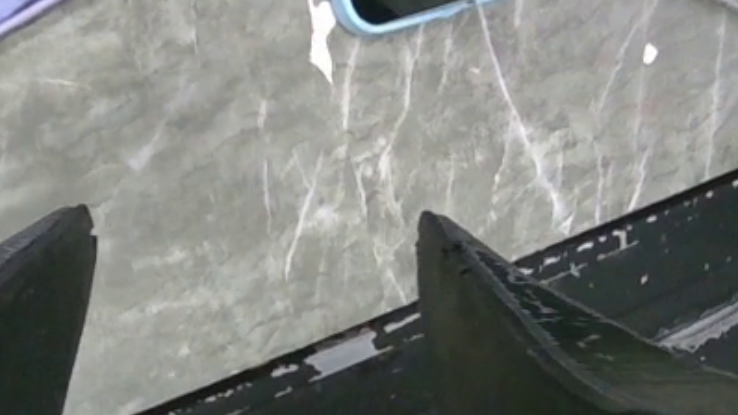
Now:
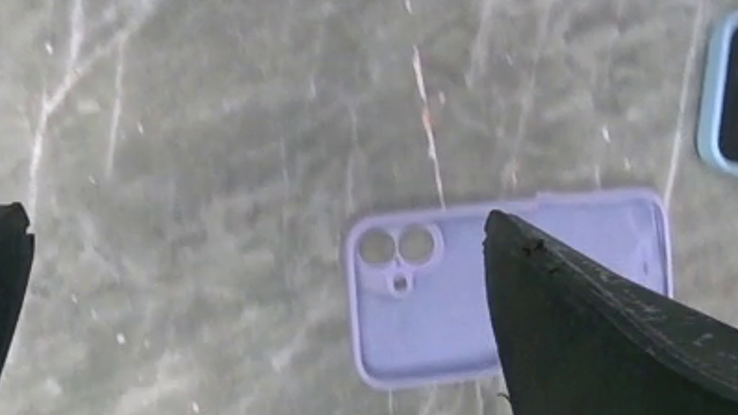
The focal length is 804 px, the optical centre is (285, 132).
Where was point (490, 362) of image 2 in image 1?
[368, 148]
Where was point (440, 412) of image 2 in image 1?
[321, 207]
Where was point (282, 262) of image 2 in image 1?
[131, 44]
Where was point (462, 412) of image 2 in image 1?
[344, 205]
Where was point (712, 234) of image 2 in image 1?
[572, 7]
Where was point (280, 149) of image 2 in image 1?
out of view
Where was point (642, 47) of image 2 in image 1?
out of view
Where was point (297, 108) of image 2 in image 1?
out of view
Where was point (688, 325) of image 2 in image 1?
on the gripper
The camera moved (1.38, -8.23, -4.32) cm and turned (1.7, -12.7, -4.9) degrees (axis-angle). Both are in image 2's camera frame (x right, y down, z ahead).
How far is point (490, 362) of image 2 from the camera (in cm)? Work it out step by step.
Same point in image 1: (368, 148)
Lens distortion: small
With the camera's turn undone = (368, 148) rotated by (-1.7, 12.7, 4.9) degrees = (553, 189)
Disparity in y = 189 - 362 = -173 px
Pixels from centre = 189 - 132 = 57 px
Depth = (focal length * move down - pixels from centre * move ahead) / disparity = (804 * (-8.23) - 57 * (-4.32)) / (-173) = (-6616.92 - (-246.24)) / (-173) = -6370.68 / (-173) = 36.8 cm
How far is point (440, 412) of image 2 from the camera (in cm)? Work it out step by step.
Same point in image 1: (321, 207)
Lens distortion: small
With the camera's turn undone = (321, 207) rotated by (-1.7, 12.7, 4.9) degrees = (497, 245)
Disparity in y = 245 - 412 = -167 px
Pixels from centre = 245 - 132 = 113 px
Depth = (focal length * move down - pixels from centre * move ahead) / disparity = (804 * (-8.23) - 113 * (-4.32)) / (-167) = (-6616.92 - (-488.16)) / (-167) = -6128.76 / (-167) = 36.7 cm
